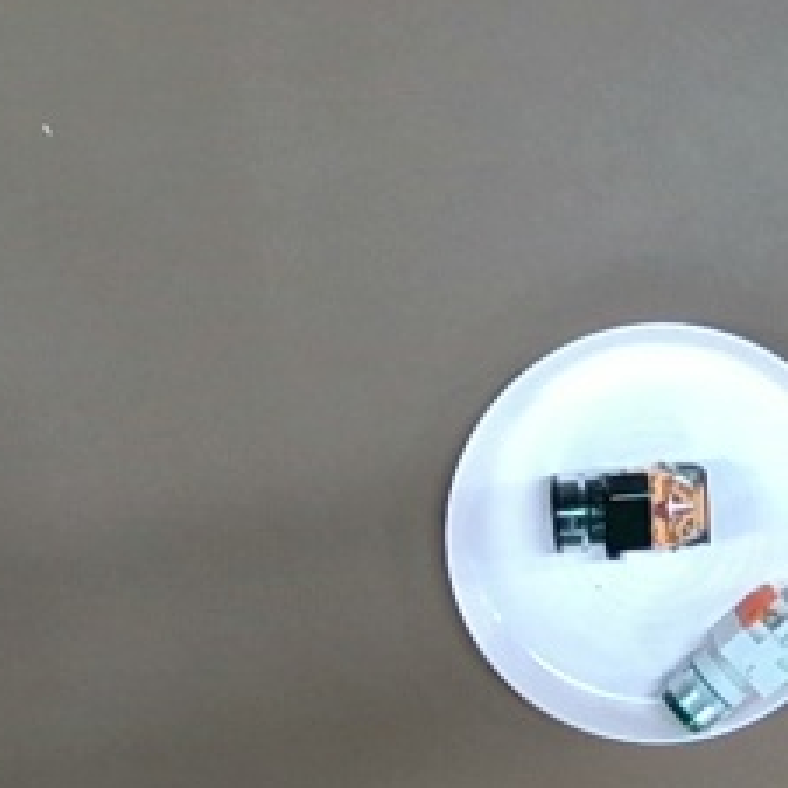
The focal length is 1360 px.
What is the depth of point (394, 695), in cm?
62.6
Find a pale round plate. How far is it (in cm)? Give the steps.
Position in the image: (583, 632)
Edges: (660, 323), (660, 744)
Size in the image = 744 − 323 = 421 px
Real size ≈ 18.6 cm
Depth = focal length × real size / size in the image = 1360 × 18.6 / 421 = 60.1 cm
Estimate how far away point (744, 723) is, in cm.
59.8
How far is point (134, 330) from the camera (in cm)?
60.4
